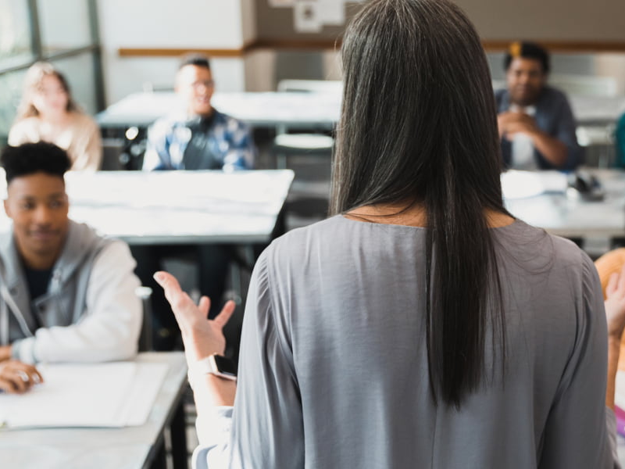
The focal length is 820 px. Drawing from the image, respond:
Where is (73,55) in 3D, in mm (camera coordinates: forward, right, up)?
(6584, -1863, 1394)

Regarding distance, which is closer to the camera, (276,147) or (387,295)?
(387,295)

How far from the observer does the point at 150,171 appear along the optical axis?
3929 millimetres

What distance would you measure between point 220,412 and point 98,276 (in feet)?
3.49

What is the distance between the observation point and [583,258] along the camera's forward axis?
864mm

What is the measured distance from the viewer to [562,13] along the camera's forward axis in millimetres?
7457

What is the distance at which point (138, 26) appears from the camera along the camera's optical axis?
280 inches

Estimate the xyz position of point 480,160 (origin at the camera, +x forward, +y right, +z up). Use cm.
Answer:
(86, 18, 8)

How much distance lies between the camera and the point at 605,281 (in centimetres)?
200

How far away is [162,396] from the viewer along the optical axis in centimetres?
173

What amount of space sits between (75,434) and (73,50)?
217 inches

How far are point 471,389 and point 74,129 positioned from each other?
3627 mm

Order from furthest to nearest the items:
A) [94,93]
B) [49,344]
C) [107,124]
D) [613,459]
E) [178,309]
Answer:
[94,93] → [107,124] → [49,344] → [178,309] → [613,459]

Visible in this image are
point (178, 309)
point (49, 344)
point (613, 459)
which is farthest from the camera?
point (49, 344)

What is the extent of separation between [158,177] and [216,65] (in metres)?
3.61

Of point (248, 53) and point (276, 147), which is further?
point (248, 53)

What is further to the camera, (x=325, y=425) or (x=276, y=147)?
(x=276, y=147)

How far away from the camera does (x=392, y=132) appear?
85 centimetres

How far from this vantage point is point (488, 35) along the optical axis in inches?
300

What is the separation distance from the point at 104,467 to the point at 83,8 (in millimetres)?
6024

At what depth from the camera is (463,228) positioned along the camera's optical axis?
0.82m

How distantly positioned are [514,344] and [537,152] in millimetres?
3056

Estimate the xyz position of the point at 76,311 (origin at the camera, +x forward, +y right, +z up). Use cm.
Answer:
(206, -57, -19)
